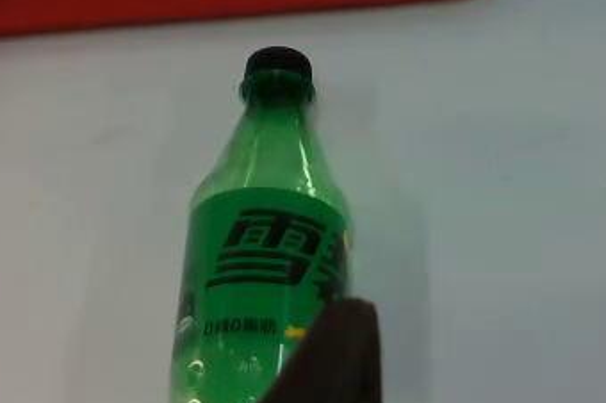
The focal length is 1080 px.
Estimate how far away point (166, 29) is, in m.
0.526
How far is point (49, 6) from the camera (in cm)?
53.5
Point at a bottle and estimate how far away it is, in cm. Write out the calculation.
Pixel: (268, 241)
Endpoints: (186, 254), (347, 275)
Size in pixels = √((347 − 186)² + (275 − 254)²) = 162 px
Real size ≈ 5.7 cm
Distance from the camera = focal length × real size ÷ size in pixels = 1080 × 5.7 ÷ 162 = 38.0 cm
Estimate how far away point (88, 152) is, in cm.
48.1
